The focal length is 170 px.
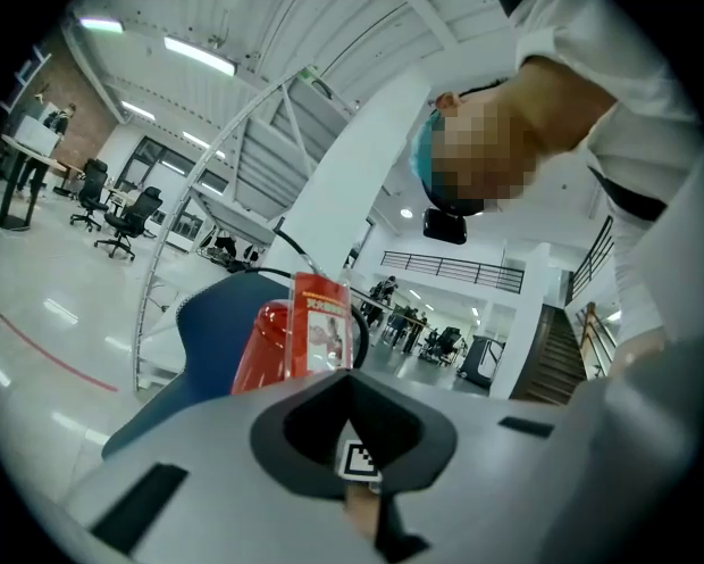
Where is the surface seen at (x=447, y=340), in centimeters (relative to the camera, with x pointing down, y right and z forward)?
(149.4, 247.1, 397.1)

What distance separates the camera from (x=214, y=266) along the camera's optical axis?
1176 millimetres

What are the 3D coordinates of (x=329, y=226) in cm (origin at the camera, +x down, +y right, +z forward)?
(-20.5, -8.1, 61.8)

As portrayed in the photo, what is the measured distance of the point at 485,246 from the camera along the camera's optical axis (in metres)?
4.801

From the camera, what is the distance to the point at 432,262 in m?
5.863

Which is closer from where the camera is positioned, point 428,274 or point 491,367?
point 491,367

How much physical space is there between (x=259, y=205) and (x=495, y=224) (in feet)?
21.205

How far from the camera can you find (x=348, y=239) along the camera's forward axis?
0.667 metres

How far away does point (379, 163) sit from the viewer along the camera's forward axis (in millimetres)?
688

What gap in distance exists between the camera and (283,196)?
4.614 ft

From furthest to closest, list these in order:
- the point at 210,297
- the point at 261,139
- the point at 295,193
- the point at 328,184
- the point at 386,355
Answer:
the point at 386,355 → the point at 295,193 → the point at 261,139 → the point at 328,184 → the point at 210,297

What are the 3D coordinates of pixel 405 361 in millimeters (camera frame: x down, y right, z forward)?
(1385, 952, 2791)

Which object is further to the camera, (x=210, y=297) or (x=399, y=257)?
(x=399, y=257)

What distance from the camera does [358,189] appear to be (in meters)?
0.653

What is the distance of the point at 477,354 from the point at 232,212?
4401mm

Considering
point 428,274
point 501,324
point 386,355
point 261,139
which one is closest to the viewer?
point 261,139

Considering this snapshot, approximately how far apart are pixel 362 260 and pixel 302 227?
252.62 inches

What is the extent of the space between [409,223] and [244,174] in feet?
21.953

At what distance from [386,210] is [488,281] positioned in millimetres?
4553

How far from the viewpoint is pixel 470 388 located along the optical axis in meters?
2.347

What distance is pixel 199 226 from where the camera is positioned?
145.67 inches

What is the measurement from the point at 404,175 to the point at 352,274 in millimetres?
4314

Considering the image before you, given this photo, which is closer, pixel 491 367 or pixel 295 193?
pixel 295 193
